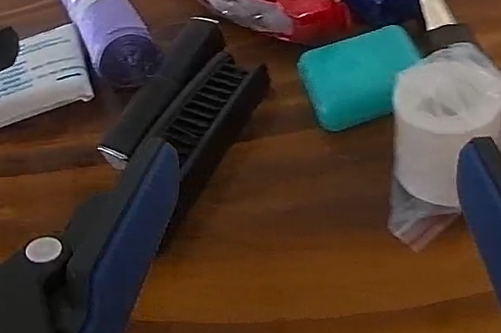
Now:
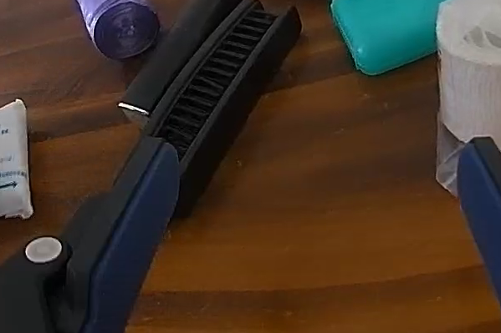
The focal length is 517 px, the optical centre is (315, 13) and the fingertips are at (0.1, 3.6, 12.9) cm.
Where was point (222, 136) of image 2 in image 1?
[198, 177]
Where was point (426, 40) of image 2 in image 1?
[385, 102]
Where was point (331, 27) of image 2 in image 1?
[298, 83]
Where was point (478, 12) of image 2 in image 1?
[431, 82]
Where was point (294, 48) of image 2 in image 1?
[263, 102]
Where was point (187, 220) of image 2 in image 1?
[164, 254]
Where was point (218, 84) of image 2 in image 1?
[192, 134]
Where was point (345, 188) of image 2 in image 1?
[307, 232]
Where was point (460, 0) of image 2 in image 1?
[415, 71]
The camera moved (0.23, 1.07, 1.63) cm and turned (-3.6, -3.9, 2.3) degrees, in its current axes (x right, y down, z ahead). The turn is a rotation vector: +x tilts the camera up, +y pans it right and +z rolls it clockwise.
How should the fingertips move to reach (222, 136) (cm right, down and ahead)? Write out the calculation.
Match in image 1: (198, 177)
Lens distortion: too large to triangulate
Depth ≈ 17.8 cm
Right of the camera ≈ -3.3 cm
Down from the camera ≈ 4.4 cm
From the fingertips = (right, down, depth) − fingertips = (-3.3, 4.4, 17.8) − (0.1, 3.6, 12.9) = (-3.4, 0.8, 4.9) cm
Between the fingers? no
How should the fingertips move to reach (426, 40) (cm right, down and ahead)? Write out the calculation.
Match in image 1: (385, 102)
Lens distortion: small
With the camera's turn undone = (385, 102) rotated by (3.6, 3.9, -2.3) degrees = (423, 66)
Disparity in y = 66 − 40 = 26 px
Pixels from centre = 66 − 13 = 53 px
Depth = (focal length × move down − pixels from centre × move ahead) ÷ disparity = (517 × 1.07 − 53 × 1.63) ÷ 26 = (553.19 − 86.39) ÷ 26 = 466.8 ÷ 26 = 18.0 cm
Right of the camera = (x − centre x) × depth ÷ focal length = (426 − 315) × 18.0 ÷ 517 = 3.9 cm
Down from the camera = (y − centre y) × depth ÷ focal length = (40 − 13) × 18.0 ÷ 517 = 0.9 cm
From the fingertips = (right, down, depth) − fingertips = (3.9, 0.9, 18.0) − (0.1, 3.6, 12.9) = (3.8, -2.7, 5.1) cm
Between the fingers? no
